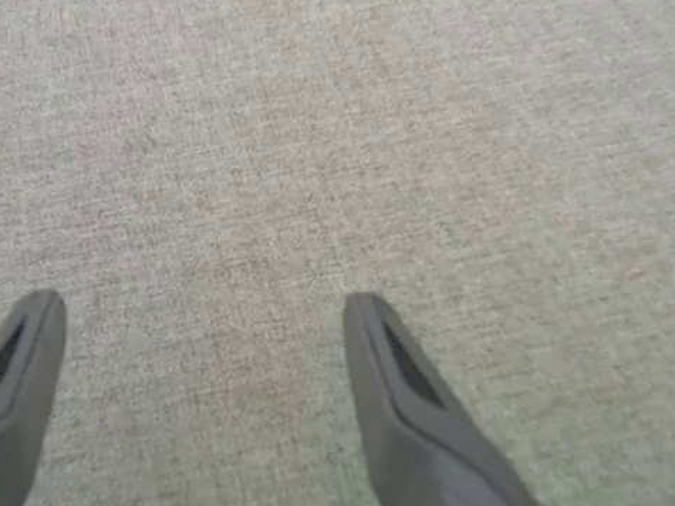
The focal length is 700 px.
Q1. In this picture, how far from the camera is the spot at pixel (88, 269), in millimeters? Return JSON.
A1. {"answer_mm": 124}

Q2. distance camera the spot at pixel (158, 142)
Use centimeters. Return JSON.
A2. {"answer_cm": 14.2}

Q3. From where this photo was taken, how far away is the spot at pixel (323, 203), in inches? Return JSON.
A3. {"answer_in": 5.4}

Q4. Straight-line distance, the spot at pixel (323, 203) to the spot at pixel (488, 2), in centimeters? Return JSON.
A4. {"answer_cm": 7.6}

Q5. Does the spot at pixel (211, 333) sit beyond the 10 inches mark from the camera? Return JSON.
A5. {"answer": false}

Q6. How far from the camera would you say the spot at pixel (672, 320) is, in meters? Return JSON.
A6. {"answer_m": 0.130}

